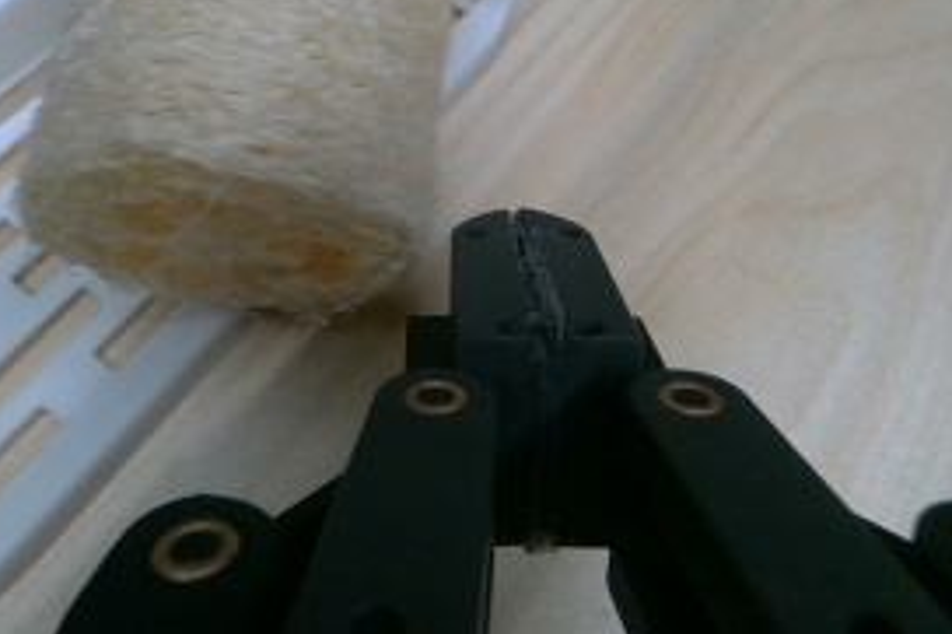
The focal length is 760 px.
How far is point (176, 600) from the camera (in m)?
0.051
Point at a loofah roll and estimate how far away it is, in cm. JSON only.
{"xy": [229, 169], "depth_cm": 7.5}
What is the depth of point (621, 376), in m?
0.076
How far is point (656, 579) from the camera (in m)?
0.067
